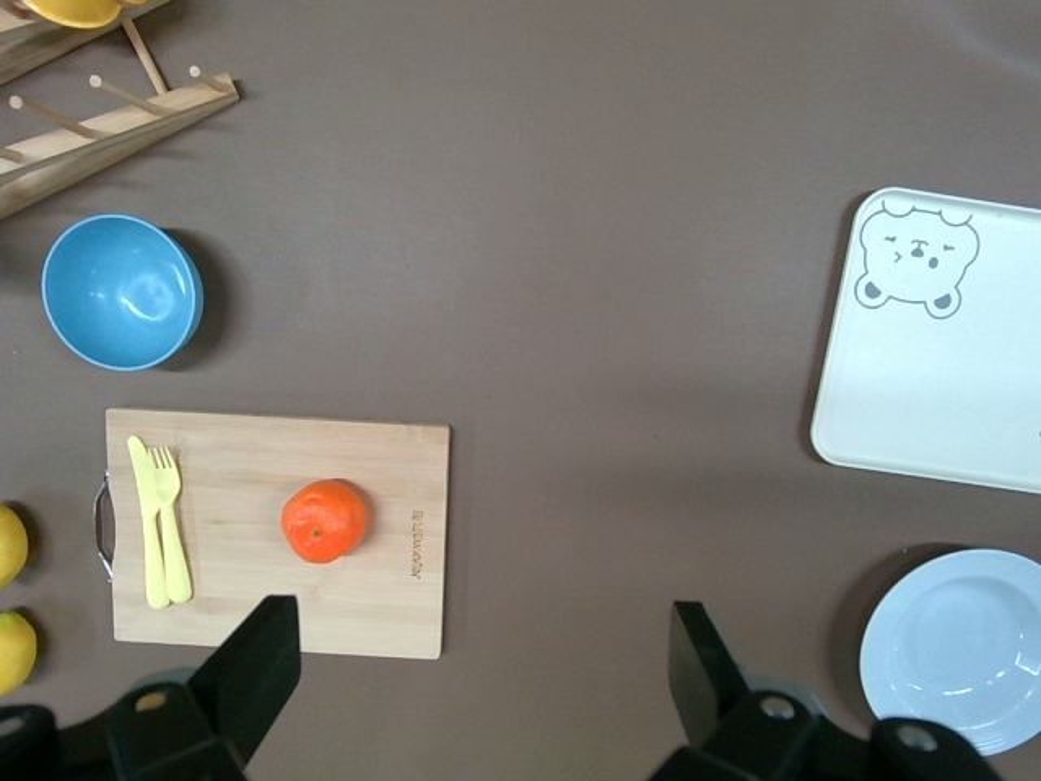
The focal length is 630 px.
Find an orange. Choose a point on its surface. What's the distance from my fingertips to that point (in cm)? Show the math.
Where the fingertips would meet: pixel (486, 635), depth ~ 16.4 cm
Orange: pixel (322, 516), depth ~ 55.8 cm
Forward = object depth - fingertip depth = 55.8 - 16.4 = 39.4 cm
Right of the fingertips ~ -16.9 cm
Down from the fingertips ~ 4.3 cm
Total distance = sqrt(forward**2 + right**2 + down**2) = sqrt(39.4**2 + (-16.9)**2 + 4.3**2) = 43.1 cm
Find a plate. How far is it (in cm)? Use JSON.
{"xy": [952, 638], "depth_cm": 63.7}
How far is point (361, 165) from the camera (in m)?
0.58
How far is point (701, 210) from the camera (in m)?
0.59
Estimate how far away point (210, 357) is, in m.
0.60
